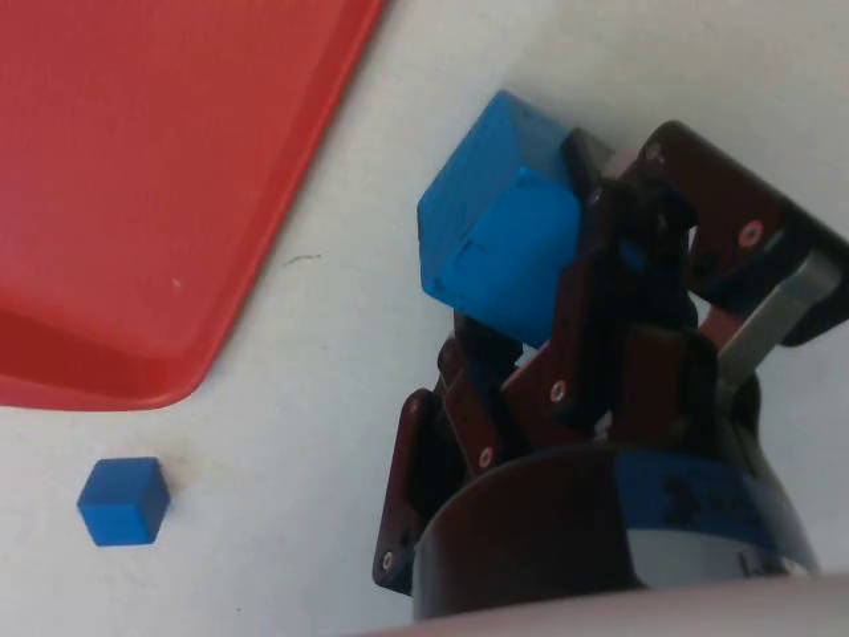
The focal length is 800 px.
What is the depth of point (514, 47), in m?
0.264
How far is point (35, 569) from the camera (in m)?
0.428
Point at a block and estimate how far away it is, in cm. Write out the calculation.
Pixel: (125, 498)
Opposite edges: (77, 503), (168, 499)
Apparent size = sqrt((168 - 77)^2 + (503 - 499)^2) = 91 px
Actual size: about 4.2 cm
Depth = focal length * actual size / apparent size = 800 * 4.2 / 91 = 36.9 cm
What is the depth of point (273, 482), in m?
0.390
